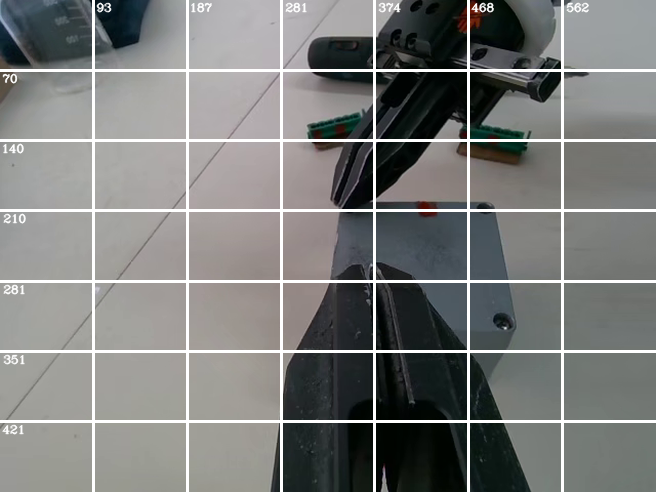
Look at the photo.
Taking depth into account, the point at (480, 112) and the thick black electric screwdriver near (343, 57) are 19.6 centimetres apart.
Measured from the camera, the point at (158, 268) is 25.9 centimetres away.
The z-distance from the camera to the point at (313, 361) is 6.4 centimetres.
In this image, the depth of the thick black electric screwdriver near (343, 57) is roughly 34.2 centimetres.
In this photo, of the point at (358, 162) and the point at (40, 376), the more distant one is the point at (40, 376).
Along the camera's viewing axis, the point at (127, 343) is 22.8 centimetres out.
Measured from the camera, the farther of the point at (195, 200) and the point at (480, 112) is the point at (195, 200).
